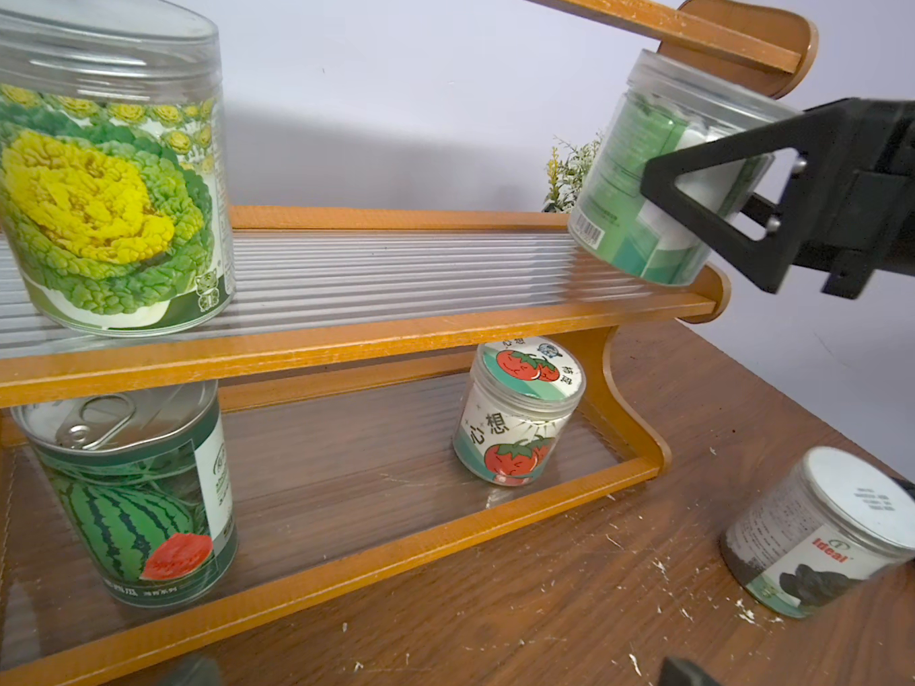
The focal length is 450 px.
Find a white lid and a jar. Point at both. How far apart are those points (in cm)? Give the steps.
White lid: at (846, 480), depth ≈ 31.9 cm
Jar: at (523, 379), depth ≈ 31.5 cm
Gap across the image ≈ 23.8 cm
Depth gap = 31.9 - 31.5 = 0.4 cm
Total distance = sqrt(gap across the image^2 + depth gap^2) = sqrt(23.8^2 + 0.4^2) = 23.8 cm
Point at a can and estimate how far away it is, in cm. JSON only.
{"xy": [132, 457], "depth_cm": 18.1}
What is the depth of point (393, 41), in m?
0.43
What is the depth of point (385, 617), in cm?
28.6
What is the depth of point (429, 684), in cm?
26.3
